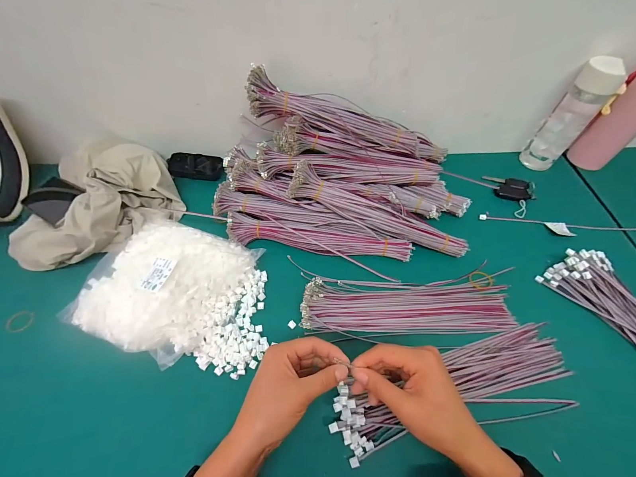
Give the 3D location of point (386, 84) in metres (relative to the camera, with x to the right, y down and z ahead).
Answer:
(0.115, -0.259, 0.469)

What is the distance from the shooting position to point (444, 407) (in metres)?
0.248

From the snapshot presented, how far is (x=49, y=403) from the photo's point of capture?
0.686 metres

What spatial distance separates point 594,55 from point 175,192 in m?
0.724

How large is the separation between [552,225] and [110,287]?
710 millimetres

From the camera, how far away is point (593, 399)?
1.311 ft

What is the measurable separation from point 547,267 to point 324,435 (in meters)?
0.416

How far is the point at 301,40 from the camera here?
425 mm

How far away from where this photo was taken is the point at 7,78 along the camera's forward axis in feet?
1.428

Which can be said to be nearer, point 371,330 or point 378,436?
point 378,436

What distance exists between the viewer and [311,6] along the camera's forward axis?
1.296 feet

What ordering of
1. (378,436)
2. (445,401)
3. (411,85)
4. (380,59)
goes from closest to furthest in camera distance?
(445,401) < (378,436) < (380,59) < (411,85)

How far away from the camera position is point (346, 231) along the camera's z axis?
44.5 centimetres

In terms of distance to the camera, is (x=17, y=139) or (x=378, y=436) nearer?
(x=378, y=436)

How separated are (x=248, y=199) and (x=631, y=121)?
668 millimetres

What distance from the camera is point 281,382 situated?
26.8cm

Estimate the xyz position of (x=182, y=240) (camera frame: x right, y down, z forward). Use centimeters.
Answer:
(-20.0, 0.3, 41.2)

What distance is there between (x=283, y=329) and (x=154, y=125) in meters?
0.438

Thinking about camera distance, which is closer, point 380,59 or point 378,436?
point 378,436

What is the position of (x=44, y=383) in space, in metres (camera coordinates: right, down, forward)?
(-0.663, 0.351, 0.677)

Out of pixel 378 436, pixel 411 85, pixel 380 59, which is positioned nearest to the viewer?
pixel 378 436

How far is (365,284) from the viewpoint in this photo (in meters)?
0.428

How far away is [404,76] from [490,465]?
51.7cm
